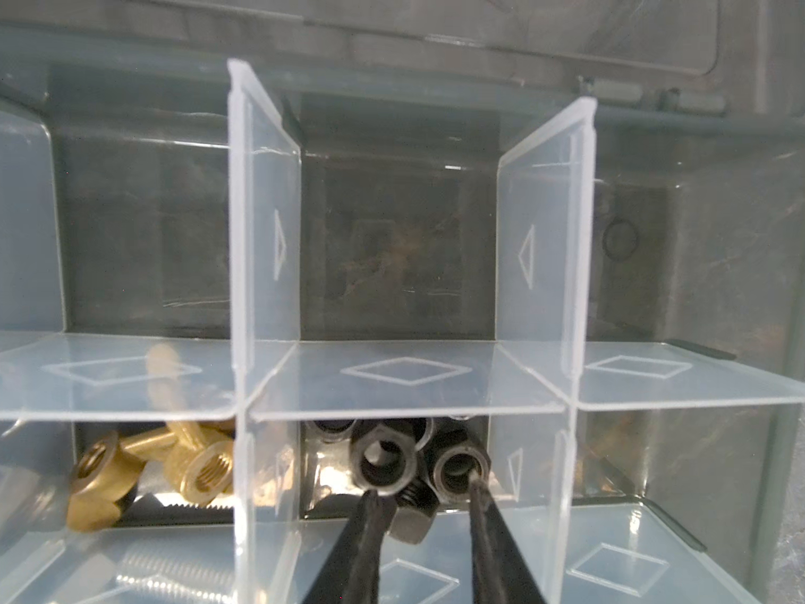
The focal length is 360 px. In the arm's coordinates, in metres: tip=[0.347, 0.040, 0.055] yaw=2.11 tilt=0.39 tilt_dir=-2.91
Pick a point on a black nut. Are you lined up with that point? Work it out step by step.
Black nut: pixel (384, 461)
Where the gripper would land: (421, 463)
Gap right in the picture: about -0.012 m
Gap up in the picture: about -0.001 m
Picture right, in the arm's axes = (cos(yaw), sin(yaw)) = (cos(2.11), sin(2.11)) = (-0.513, 0.858)
Picture up, in the arm's axes = (-sin(yaw), cos(yaw)) = (-0.858, -0.513)
Move = gap right * picture right + gap up * picture up = -0.012 * (-0.513, 0.858) + (-0.001) * (-0.858, -0.513) = (0.007, -0.010) m
Target = tip + move = (0.347, 0.040) + (0.007, -0.010) = (0.354, 0.030) m
Length of the move = sqrt(0.007^2 + (-0.010)^2) = 0.012 m
Lined up (within 0.02 m)? 0.012 < 0.02, so yes
